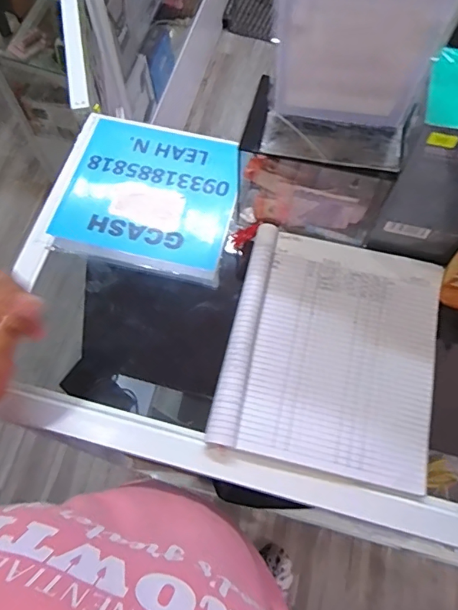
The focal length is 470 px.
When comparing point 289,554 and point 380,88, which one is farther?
point 289,554

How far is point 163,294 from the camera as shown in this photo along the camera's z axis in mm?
535

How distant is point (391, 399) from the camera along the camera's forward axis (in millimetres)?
471

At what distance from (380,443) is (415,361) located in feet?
0.312

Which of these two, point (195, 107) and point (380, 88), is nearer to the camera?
point (380, 88)

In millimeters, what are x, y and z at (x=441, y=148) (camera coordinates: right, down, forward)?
(176, -130, 388)

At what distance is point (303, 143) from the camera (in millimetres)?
443

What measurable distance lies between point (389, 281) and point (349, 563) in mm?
1107

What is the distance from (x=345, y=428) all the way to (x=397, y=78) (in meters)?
0.316

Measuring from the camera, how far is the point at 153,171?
0.599m

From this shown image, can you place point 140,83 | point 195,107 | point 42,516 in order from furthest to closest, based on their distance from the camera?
point 195,107 > point 140,83 > point 42,516

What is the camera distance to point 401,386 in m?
0.476

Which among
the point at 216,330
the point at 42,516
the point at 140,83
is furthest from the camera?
the point at 140,83

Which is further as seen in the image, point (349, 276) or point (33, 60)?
point (33, 60)

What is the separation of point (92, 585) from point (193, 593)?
0.061 m

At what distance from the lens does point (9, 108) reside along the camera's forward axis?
1927 millimetres

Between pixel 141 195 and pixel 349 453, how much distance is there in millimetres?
385

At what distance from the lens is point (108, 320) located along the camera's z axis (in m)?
0.520

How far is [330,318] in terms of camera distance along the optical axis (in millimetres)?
507

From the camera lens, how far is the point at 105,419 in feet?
1.554

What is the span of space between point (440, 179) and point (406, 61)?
11.1cm

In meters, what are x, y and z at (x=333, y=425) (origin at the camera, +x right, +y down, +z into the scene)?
(0.103, 0.119, 0.462)

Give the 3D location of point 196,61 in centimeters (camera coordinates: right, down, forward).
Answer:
(-14.4, -108.6, 209.1)
